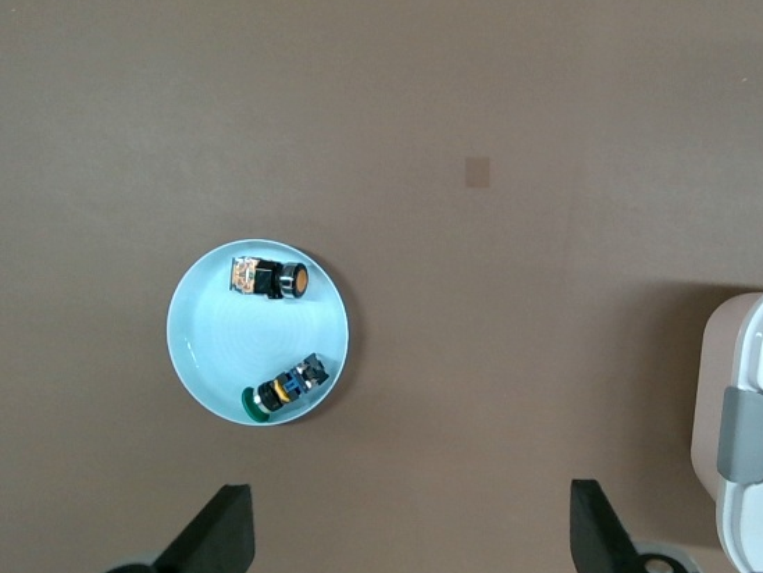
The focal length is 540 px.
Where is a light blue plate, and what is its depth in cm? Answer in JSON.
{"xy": [232, 341], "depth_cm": 55.0}
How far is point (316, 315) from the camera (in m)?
0.54
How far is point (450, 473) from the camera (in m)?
0.54
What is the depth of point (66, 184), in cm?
55.6
